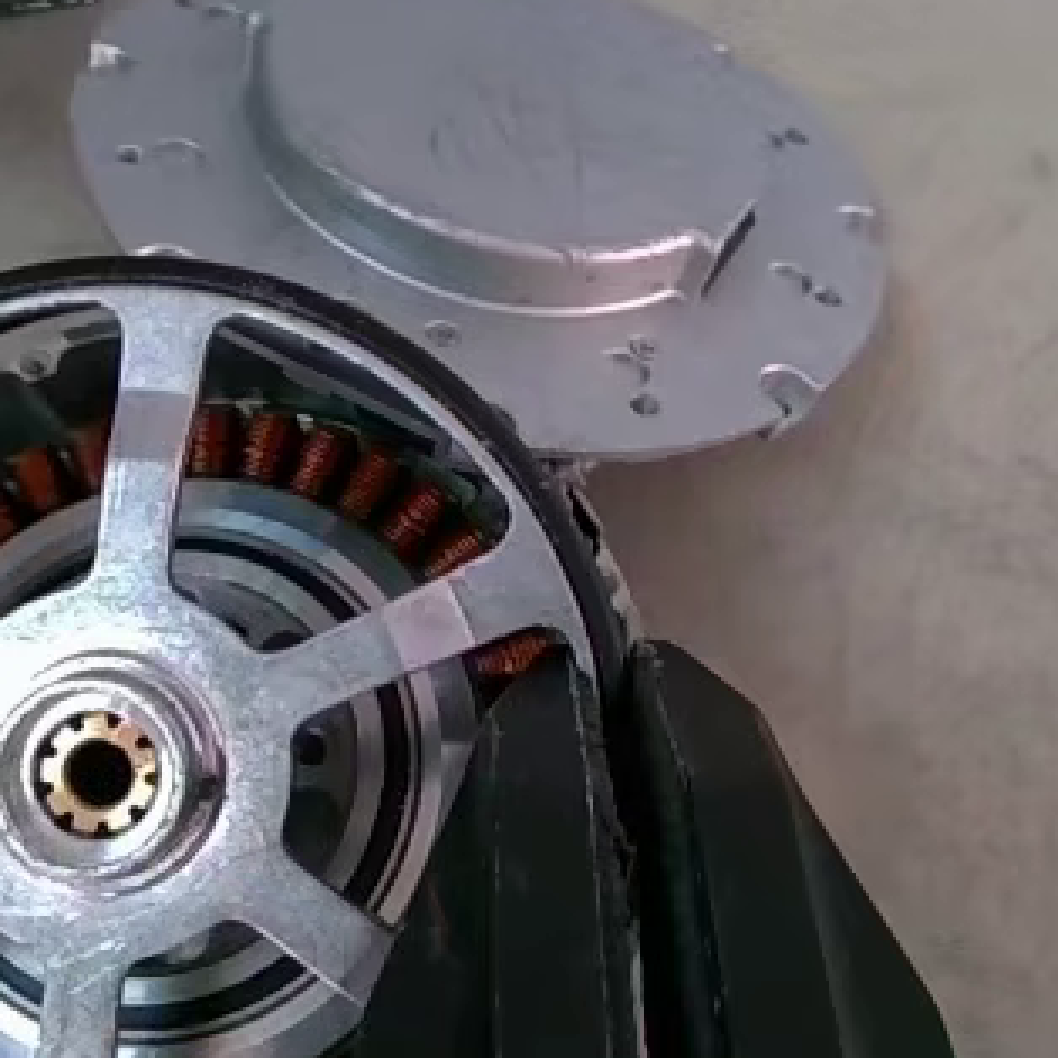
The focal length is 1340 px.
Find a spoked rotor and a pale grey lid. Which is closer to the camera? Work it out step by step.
Spoked rotor: at (92, 766), depth ≈ 9.4 cm
Pale grey lid: at (480, 160), depth ≈ 14.3 cm
Compare the depths: 9.4 < 14.3
Closer: spoked rotor
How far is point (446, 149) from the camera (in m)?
0.143
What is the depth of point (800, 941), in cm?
6.8
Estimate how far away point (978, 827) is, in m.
0.142
